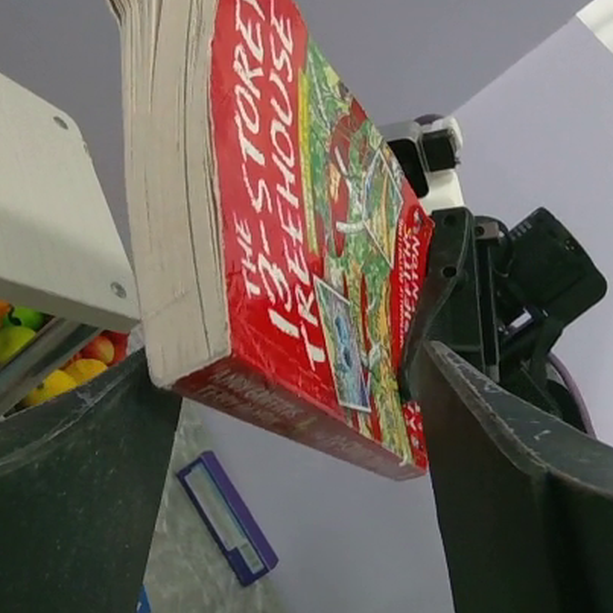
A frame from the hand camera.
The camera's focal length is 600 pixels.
How long do you think the small purple box is in inches? A rough figure will do. about 7 inches
Does the width of the small purple box exceed 5 inches? True or false? false
